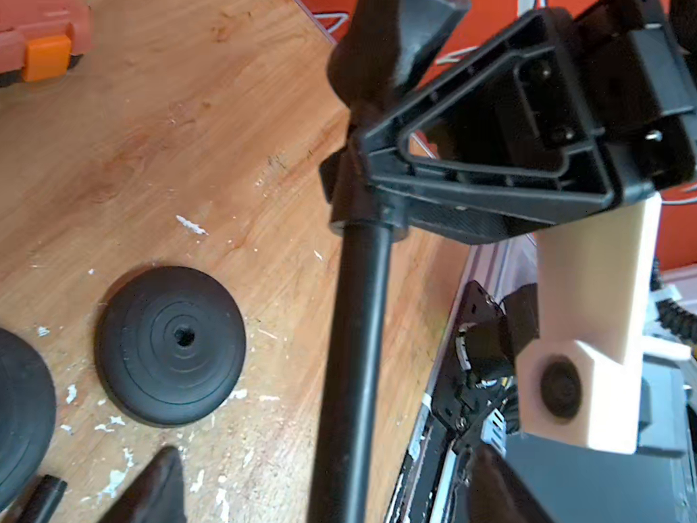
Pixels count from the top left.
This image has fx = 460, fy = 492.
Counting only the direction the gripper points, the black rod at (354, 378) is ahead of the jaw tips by 3.2 centimetres.
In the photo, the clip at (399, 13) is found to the right of the gripper.
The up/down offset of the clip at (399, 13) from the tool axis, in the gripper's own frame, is 7.5 centimetres up.
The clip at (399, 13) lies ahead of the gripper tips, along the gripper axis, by 8.7 centimetres.
